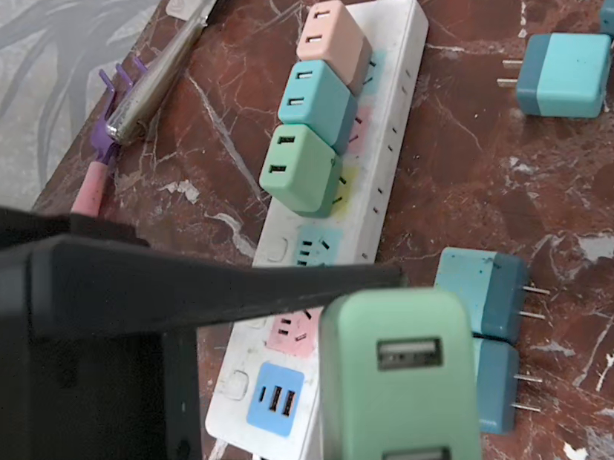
**Question:** Work out which of the spot at pixel (131, 371) and the spot at pixel (249, 288) is closer to the camera.
**Answer:** the spot at pixel (249, 288)

**Question:** distance from the spot at pixel (567, 438) to the spot at pixel (416, 224)? A rough figure will do.
**Answer:** 14 cm

**Question:** Am I right that the spot at pixel (419, 337) is closer to the camera than the spot at pixel (209, 53), or not? (yes/no)
**Answer:** yes

**Question:** I'm trying to figure out if the spot at pixel (416, 224) or the spot at pixel (39, 358) is closer to the camera. Which?
**Answer:** the spot at pixel (39, 358)

**Question:** Report the depth value at the spot at pixel (567, 438). A rough figure will do.
**Answer:** 24 cm

